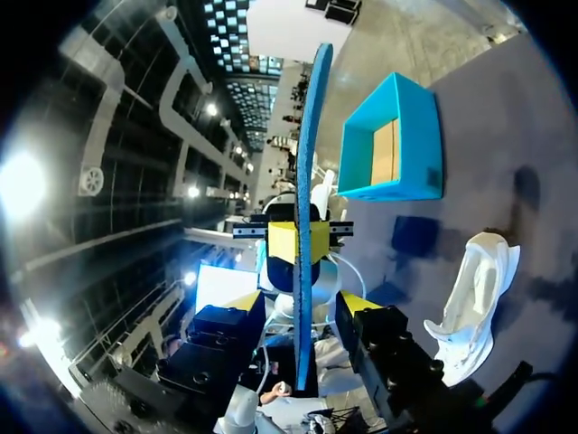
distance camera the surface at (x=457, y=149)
It's about 0.29 meters away.
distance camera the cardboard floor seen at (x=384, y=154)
It's about 0.61 meters away.
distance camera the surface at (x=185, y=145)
It's about 5.04 meters away.
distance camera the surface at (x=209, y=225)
It's about 6.88 meters away.
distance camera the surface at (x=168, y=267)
It's about 5.24 meters away.
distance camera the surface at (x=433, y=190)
It's about 0.34 meters away.
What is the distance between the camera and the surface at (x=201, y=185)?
It's 6.44 meters away.
